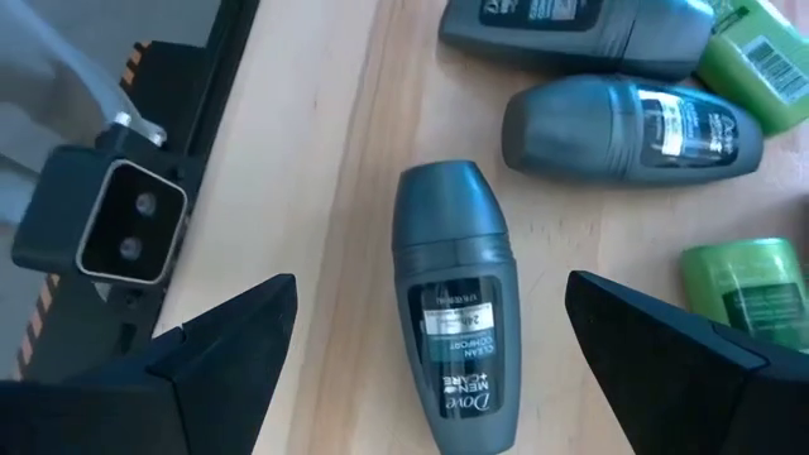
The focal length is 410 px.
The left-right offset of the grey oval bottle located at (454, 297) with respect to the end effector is 0.7 cm to the right.
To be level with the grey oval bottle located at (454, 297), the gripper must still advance 2.9 cm.
